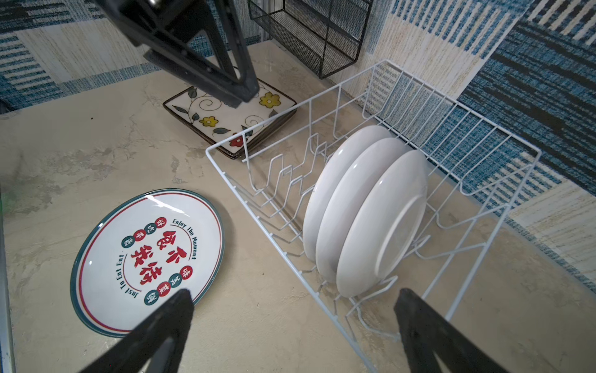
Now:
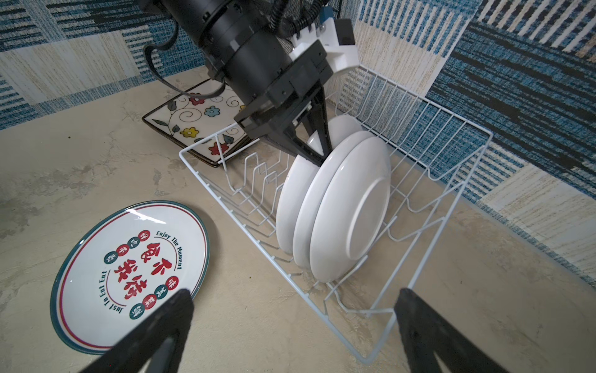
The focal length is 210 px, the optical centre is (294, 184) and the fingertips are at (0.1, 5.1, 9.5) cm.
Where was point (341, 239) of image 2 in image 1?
[371, 257]
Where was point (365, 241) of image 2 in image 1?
[393, 259]
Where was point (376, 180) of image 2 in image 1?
[413, 198]
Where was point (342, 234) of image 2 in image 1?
[373, 250]
